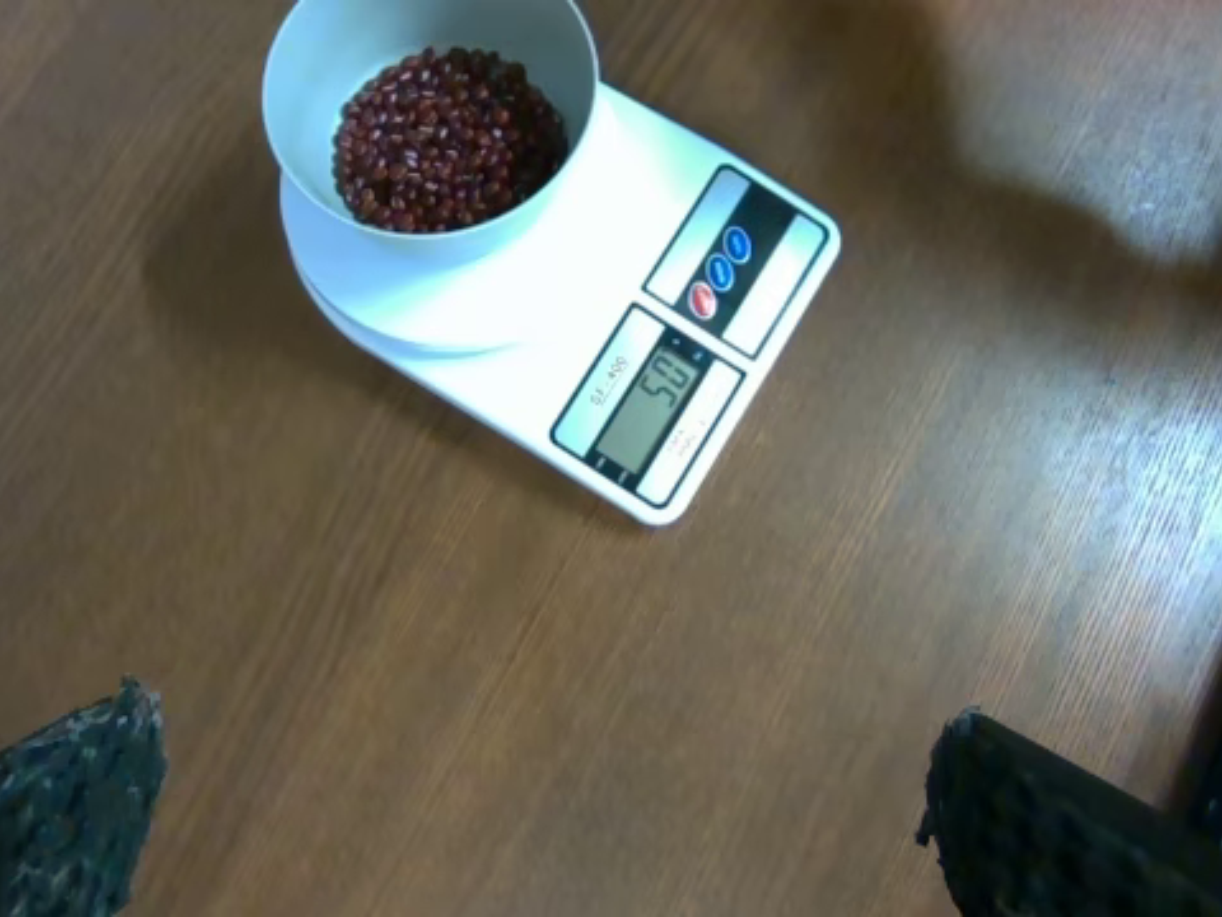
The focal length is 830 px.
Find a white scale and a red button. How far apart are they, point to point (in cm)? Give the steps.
White scale: at (599, 340), depth ≈ 33.7 cm
Red button: at (701, 296), depth ≈ 34.3 cm
Offset in the image plane ≈ 4.7 cm
Depth offset = 34.3 - 33.7 = 0.6 cm
Distance = √(offset in the image plane² + depth offset²) = √(4.7² + 0.6²) = 4.7 cm
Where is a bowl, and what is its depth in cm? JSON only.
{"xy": [344, 36], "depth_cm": 31.9}
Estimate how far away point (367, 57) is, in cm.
33.1
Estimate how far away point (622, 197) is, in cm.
34.4
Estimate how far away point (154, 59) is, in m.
0.40
